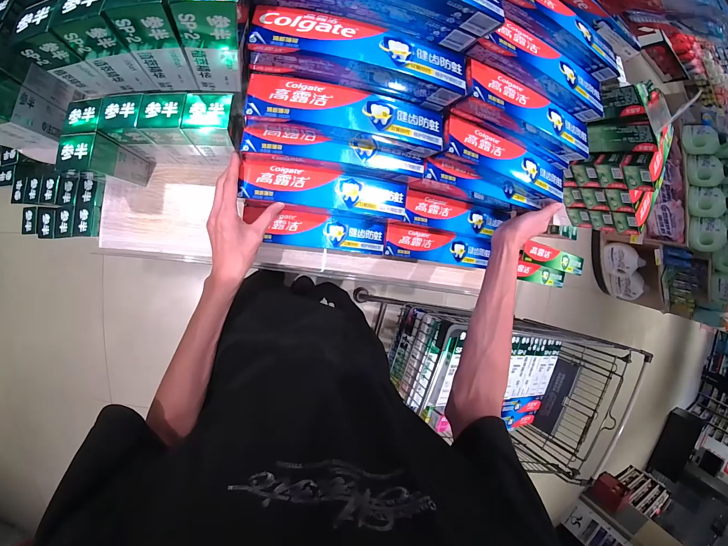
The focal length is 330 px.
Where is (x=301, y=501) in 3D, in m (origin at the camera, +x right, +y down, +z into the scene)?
(-0.039, 0.159, 0.191)

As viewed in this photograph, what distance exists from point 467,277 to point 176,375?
22.84 inches

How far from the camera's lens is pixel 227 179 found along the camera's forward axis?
0.373m

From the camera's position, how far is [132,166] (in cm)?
39.6

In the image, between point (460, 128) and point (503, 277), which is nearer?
point (460, 128)

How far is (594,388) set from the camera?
0.925 metres

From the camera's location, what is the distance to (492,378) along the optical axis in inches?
15.85

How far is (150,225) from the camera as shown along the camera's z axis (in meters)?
0.488

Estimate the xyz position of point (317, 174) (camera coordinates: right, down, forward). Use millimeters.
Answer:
(-60, -133, 435)

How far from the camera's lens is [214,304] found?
37.8 centimetres

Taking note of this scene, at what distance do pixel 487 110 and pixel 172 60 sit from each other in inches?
15.71

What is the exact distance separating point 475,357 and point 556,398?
919mm

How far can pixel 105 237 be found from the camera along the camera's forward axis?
45.8 centimetres

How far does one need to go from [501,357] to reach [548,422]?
94.0 centimetres

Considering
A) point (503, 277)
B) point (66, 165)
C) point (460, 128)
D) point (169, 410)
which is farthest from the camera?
point (503, 277)

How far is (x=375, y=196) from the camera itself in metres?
0.470

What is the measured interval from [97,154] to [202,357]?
285 millimetres

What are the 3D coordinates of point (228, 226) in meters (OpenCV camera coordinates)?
(-0.159, -0.057, 0.371)

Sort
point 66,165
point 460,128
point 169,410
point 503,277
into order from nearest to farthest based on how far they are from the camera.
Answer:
point 66,165 → point 169,410 → point 460,128 → point 503,277

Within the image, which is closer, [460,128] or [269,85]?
[269,85]

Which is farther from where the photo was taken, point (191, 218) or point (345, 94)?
point (191, 218)

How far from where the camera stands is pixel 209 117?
30.2 centimetres

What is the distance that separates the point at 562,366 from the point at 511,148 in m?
0.983
